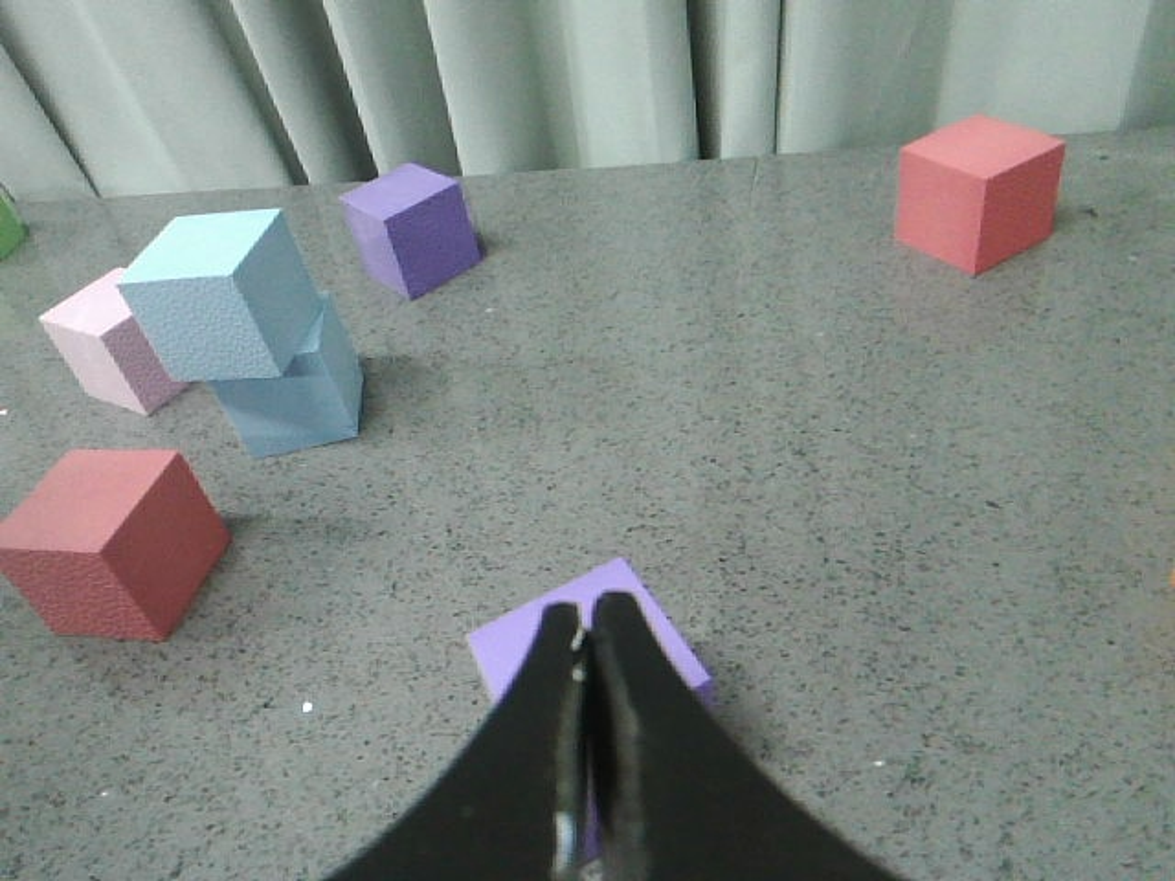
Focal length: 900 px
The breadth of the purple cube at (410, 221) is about 8 centimeters.
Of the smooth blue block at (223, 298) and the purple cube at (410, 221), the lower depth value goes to the smooth blue block.
